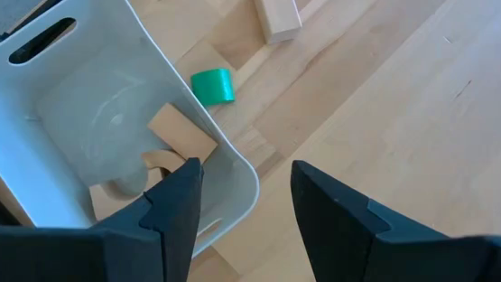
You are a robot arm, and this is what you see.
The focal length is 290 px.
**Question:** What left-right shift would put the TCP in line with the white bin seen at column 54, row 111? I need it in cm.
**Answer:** left: 16.9 centimeters

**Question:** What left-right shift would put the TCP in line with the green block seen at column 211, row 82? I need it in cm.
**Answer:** left: 2.0 centimeters

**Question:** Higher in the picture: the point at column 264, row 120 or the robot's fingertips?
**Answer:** the point at column 264, row 120

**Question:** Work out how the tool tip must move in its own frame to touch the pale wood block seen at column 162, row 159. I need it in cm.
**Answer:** left: 5.8 centimeters, down: 5.5 centimeters, forward: 11.8 centimeters

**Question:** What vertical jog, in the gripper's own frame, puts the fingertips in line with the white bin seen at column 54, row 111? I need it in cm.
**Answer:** down: 2.9 centimeters

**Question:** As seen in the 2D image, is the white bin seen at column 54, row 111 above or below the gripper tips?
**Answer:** above

